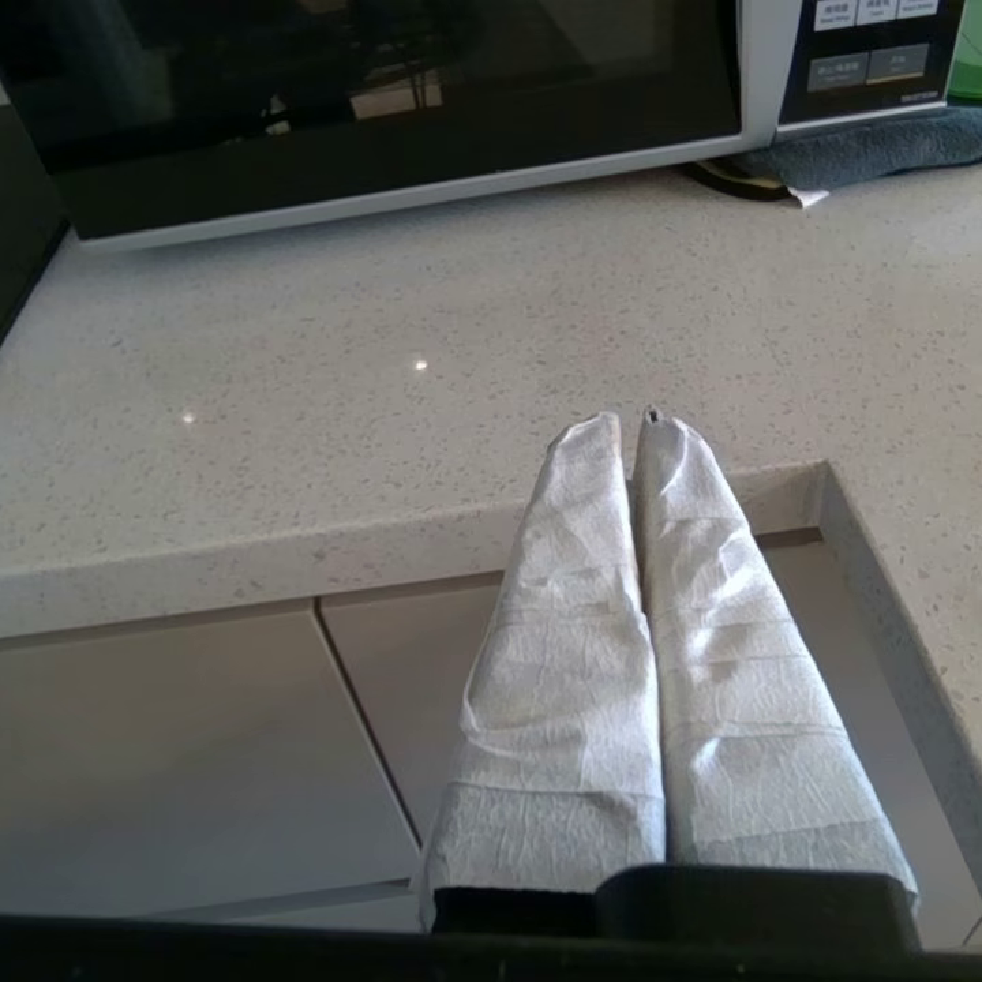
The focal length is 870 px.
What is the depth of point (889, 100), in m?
0.462
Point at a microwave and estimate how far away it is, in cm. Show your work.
Location: (228, 117)
Edge pixels: (23, 124), (842, 124)
Size in the image = 842 - 23 = 819 px
Actual size ≈ 41.9 cm
Distance from the camera = focal length * actual size / size in the image = 870 * 41.9 / 819 = 44.5 cm
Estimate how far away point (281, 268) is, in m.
0.486
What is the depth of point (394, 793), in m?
0.484
